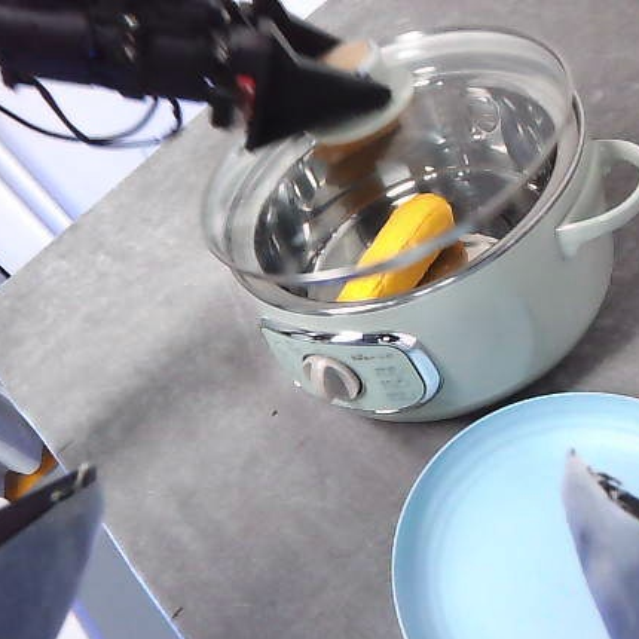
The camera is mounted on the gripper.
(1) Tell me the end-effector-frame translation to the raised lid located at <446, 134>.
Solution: Right 8.0 centimeters; up 4.5 centimeters; forward 40.4 centimeters.
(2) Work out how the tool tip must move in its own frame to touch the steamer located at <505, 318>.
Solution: Right 9.4 centimeters; down 4.5 centimeters; forward 24.1 centimeters.
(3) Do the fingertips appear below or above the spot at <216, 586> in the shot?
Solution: Above.
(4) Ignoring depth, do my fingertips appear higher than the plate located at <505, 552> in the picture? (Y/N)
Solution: Y.
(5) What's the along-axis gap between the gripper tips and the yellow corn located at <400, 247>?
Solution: 33.7 centimeters.
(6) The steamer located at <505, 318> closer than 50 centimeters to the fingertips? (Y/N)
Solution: Y.
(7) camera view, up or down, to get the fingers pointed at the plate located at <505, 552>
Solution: Down.
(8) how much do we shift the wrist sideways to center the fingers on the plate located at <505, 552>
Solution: Right 9.6 centimeters.
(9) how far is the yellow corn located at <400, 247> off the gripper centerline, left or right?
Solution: Right 4.3 centimeters.
